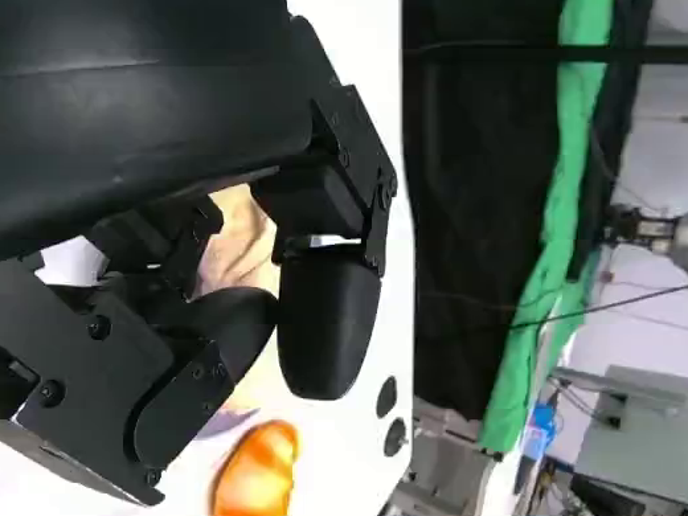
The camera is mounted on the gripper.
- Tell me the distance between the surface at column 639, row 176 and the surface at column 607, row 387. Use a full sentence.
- The Euclidean distance from the surface at column 639, row 176 to the surface at column 607, row 387 measures 79.9 cm.
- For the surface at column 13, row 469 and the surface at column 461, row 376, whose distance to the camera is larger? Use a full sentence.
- For the surface at column 13, row 469 versus the surface at column 461, row 376, the deeper object is the surface at column 461, row 376.
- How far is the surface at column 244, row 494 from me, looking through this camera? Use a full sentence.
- Seen from the camera, the surface at column 244, row 494 lies at a depth of 39.0 cm.
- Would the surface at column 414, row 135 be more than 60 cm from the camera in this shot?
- Yes.
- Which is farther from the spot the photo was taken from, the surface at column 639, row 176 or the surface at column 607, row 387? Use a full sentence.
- Measured from the camera, the farther of the surface at column 639, row 176 and the surface at column 607, row 387 is the surface at column 639, row 176.
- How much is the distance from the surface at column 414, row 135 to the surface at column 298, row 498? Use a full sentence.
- Going straight from the surface at column 414, row 135 to the surface at column 298, row 498 covers 65.1 cm.
